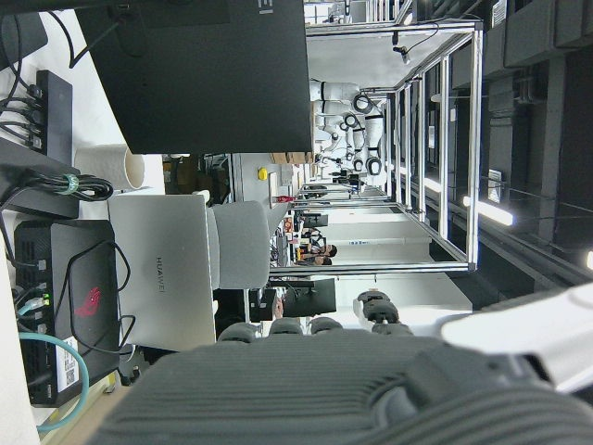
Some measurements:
Distance (the spot at column 285, row 47, the spot at column 66, row 199) (centimeters): 42.2
estimated depth of the spot at column 485, row 425 (centimeters): 6.2
camera-to-spot at column 285, row 47 distance (centimeters): 61.8
